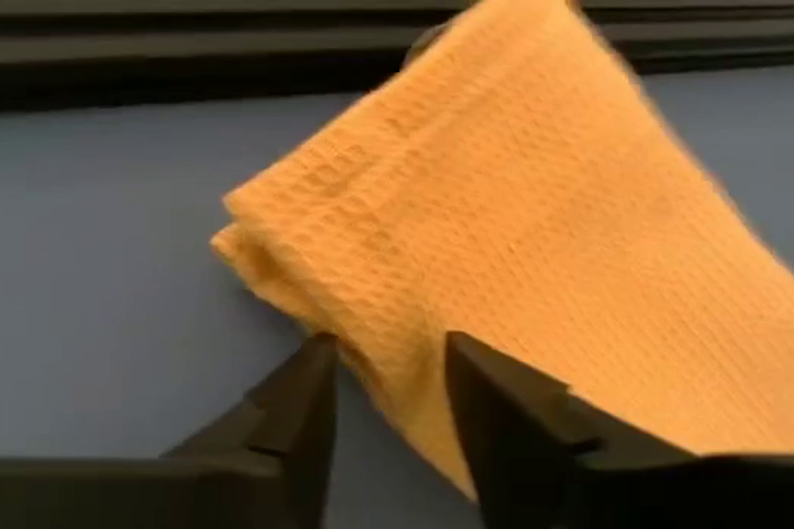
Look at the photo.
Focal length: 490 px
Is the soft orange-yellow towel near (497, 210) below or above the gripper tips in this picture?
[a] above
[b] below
a
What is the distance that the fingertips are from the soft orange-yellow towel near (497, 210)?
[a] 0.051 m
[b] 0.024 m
a
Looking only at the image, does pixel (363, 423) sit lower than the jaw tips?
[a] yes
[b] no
a
